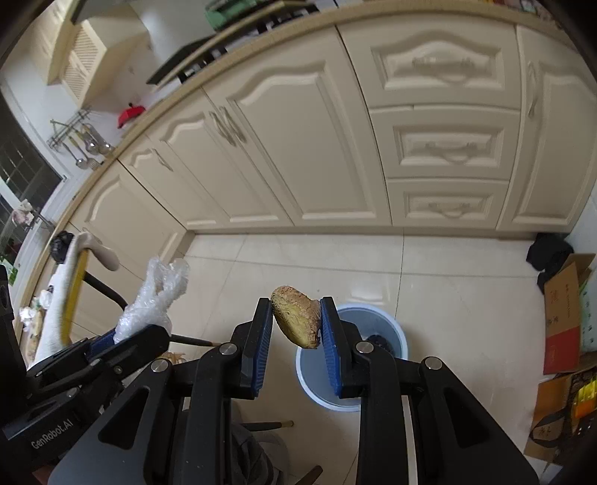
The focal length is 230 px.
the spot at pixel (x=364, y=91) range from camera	42.4 cm
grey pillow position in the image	not in view
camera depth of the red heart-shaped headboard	red heart-shaped headboard not visible
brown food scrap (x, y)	(x=297, y=321)
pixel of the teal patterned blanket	not in the image
